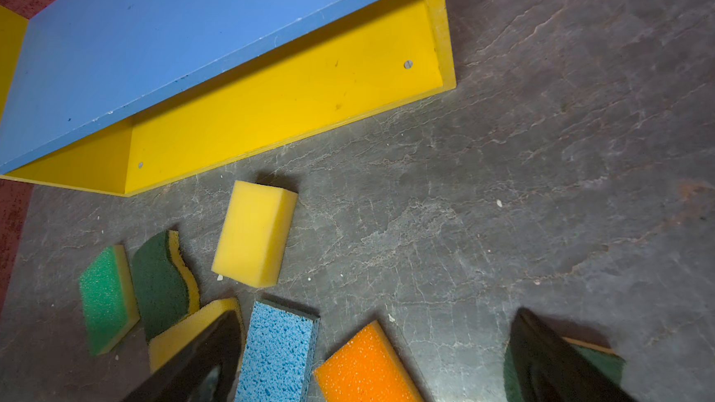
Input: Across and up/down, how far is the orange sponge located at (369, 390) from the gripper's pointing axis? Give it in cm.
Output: 0.2 cm left, 16.8 cm down
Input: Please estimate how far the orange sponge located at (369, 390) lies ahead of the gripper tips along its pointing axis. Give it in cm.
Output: 6.9 cm
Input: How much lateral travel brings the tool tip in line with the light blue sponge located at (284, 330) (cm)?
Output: 8.9 cm left
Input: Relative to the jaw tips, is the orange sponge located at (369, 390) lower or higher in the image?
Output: lower
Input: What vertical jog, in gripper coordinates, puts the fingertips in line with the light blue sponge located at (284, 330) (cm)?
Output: 17.0 cm down
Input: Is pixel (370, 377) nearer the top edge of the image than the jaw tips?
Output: no
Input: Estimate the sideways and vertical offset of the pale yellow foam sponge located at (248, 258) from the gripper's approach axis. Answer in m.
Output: 0.131 m left, 0.119 m down
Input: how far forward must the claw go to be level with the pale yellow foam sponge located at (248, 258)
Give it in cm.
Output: 16.1 cm
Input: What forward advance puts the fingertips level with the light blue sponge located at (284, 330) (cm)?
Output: 12.0 cm
